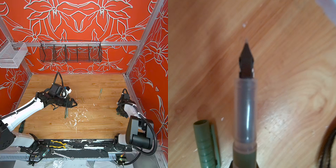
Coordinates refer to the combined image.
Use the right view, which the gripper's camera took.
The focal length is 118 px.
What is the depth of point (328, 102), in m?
0.12
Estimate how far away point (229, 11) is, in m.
0.10
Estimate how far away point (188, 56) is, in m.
0.10
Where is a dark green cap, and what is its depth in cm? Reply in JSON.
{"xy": [207, 154], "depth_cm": 10.5}
